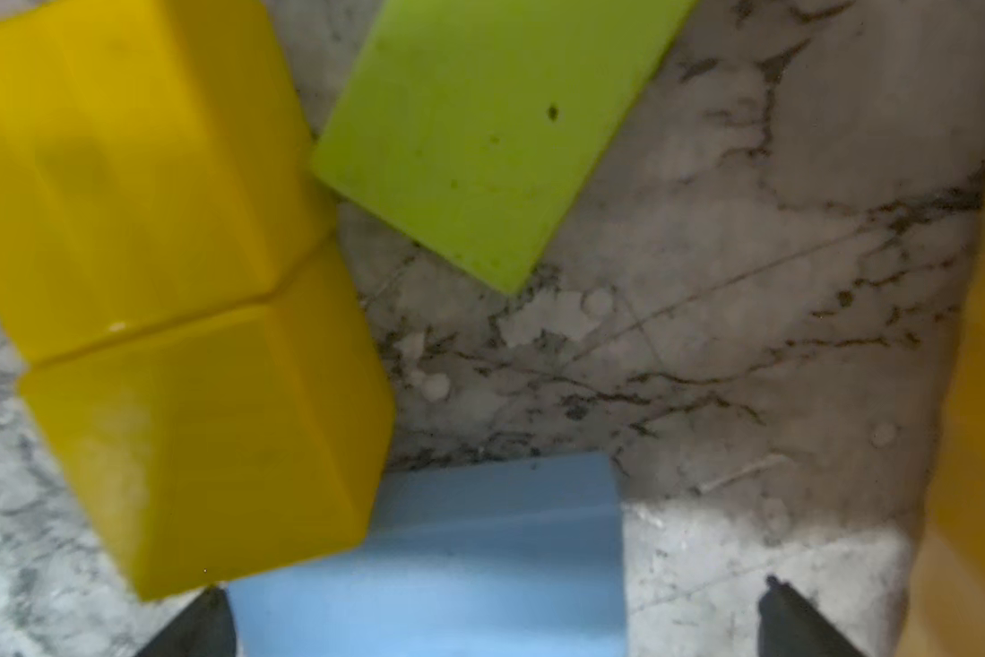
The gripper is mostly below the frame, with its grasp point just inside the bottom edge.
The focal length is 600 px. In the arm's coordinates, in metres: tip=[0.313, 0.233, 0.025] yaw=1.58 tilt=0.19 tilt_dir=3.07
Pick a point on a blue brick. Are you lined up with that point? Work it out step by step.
Blue brick: at (436, 582)
Spot straight below the gripper: (504, 628)
Error right in the picture ≈ -0.010 m
Error up in the picture ≈ 0.009 m
Picture right, in the arm's axes = (cos(yaw), sin(yaw)) = (cos(1.58), sin(1.58)) = (-0.009, 1.000)
Picture up, in the arm's axes = (-sin(yaw), cos(yaw)) = (-1.000, -0.009)
Move = error right × picture right + error up × picture up = -0.010 × (-0.009, 1.000) + 0.009 × (-1.000, -0.009) = (-0.009, -0.010) m
Target = tip + move = (0.313, 0.233) + (-0.009, -0.010) = (0.304, 0.223) m
Distance to move = √((-0.009)² + (-0.010)²) = 0.013 m
Lined up (within 0.02 m)? 0.013 < 0.02, so yes
